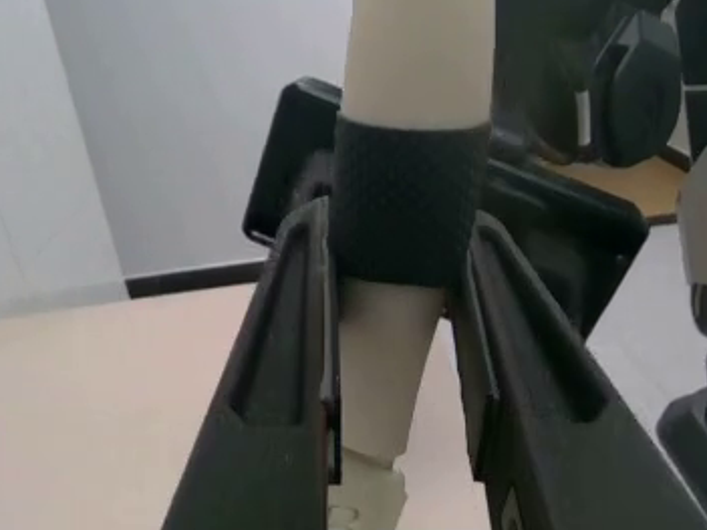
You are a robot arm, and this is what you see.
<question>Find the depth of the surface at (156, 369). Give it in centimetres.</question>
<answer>About 76.3 cm.</answer>
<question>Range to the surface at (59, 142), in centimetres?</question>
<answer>About 131.9 cm.</answer>
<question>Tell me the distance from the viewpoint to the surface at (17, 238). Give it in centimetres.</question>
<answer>About 109.6 cm.</answer>
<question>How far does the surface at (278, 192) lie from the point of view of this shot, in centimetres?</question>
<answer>About 23.8 cm.</answer>
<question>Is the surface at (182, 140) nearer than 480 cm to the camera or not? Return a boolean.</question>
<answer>True</answer>
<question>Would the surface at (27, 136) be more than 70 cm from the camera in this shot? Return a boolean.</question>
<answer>True</answer>
